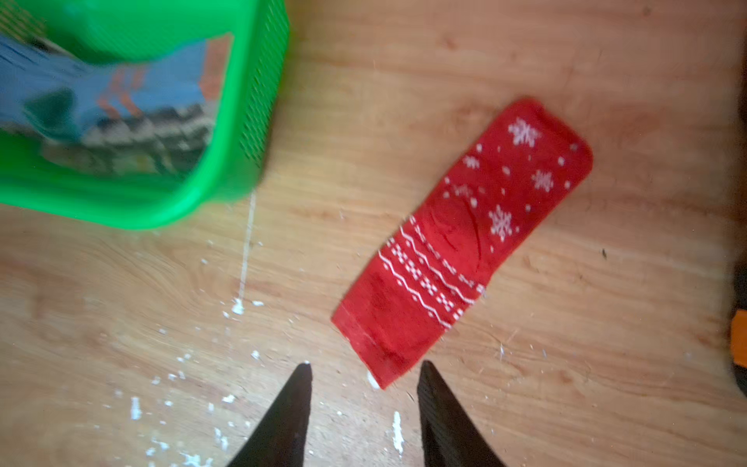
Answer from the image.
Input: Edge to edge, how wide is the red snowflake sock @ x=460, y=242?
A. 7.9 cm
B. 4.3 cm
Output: A. 7.9 cm
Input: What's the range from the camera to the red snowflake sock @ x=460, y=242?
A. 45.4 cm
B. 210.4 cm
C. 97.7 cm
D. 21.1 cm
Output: D. 21.1 cm
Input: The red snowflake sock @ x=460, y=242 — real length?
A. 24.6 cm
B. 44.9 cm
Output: A. 24.6 cm
